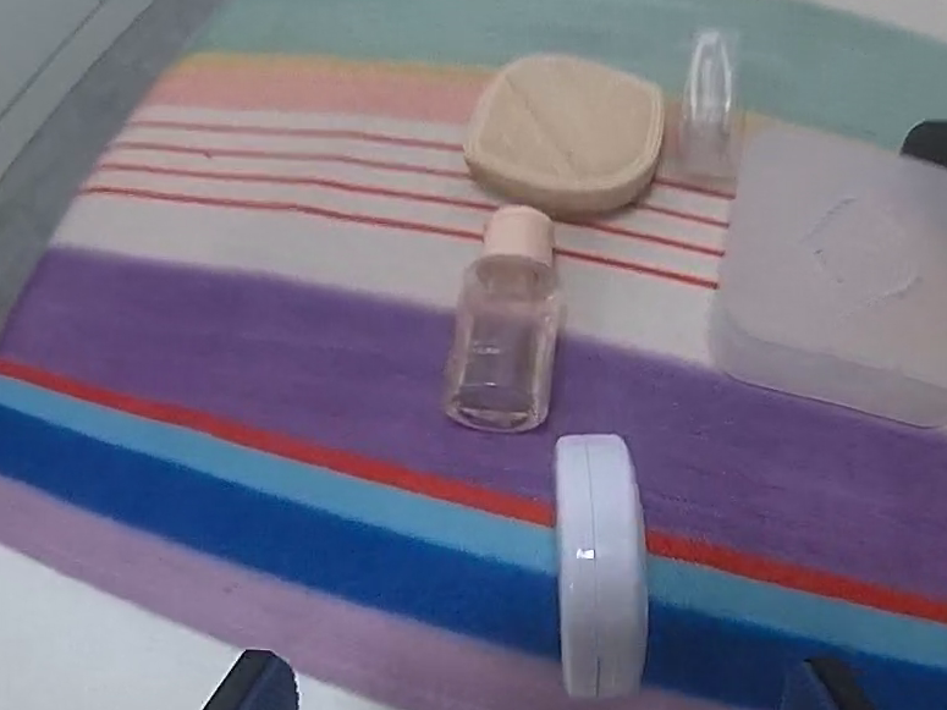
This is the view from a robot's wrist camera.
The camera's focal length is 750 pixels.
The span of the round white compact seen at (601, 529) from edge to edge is 0.015 metres.
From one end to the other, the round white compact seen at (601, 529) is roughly 0.053 metres.
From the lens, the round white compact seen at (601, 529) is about 0.136 metres away.
